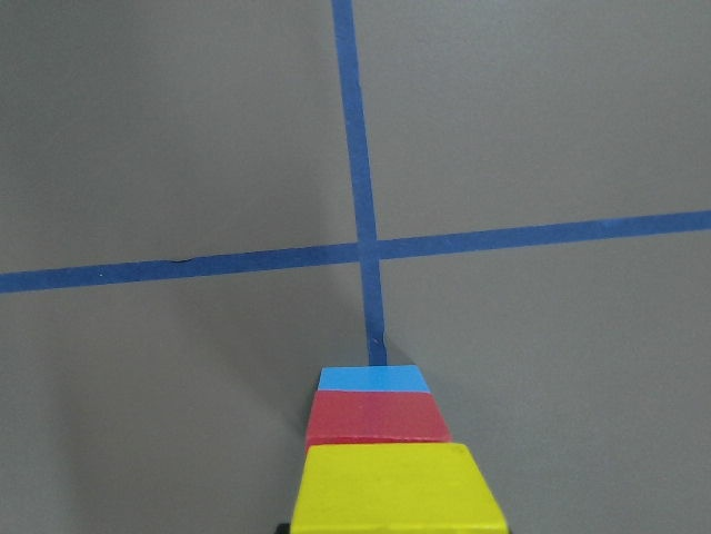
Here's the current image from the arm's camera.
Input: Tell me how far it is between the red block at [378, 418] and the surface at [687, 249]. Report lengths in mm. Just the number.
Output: 191
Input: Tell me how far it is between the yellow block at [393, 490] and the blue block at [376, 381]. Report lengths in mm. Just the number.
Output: 100
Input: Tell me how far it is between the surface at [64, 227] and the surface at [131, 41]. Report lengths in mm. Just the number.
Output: 99
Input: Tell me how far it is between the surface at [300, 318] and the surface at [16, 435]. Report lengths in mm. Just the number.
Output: 163
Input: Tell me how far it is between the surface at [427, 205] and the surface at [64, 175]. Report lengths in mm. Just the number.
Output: 185
